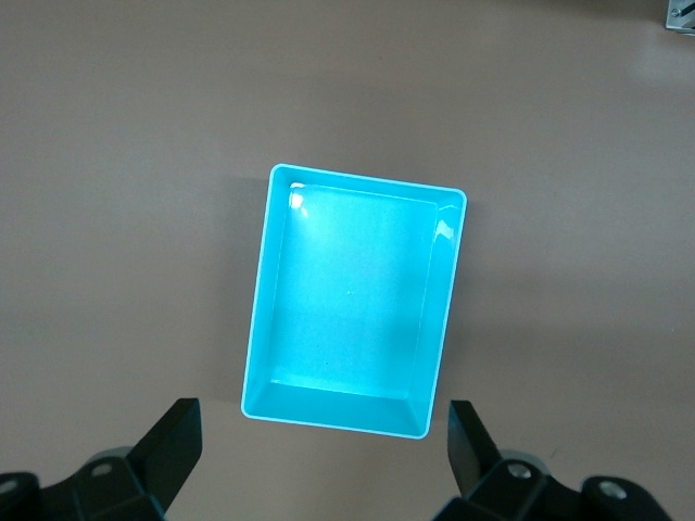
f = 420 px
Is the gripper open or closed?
Open
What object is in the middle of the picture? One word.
Tray
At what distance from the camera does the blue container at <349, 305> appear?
Its depth is about 62.6cm.
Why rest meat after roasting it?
Resting lets the juices settle so that less runs out when the meat is cut.
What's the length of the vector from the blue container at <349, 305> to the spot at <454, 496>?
The distance is about 34.8cm.
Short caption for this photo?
Empty blue tray on a grey surface
